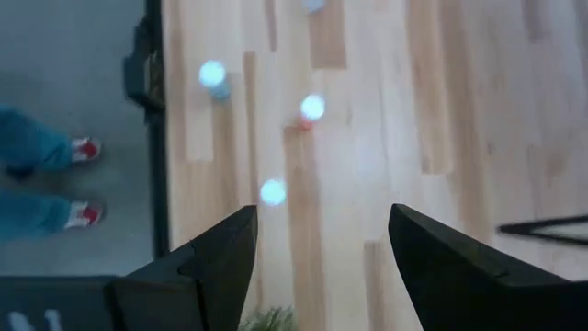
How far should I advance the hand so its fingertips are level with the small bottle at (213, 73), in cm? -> 23.2
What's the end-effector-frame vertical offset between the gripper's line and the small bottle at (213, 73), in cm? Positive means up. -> 3.9
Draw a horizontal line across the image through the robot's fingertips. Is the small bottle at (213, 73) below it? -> no
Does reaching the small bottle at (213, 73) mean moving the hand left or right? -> left
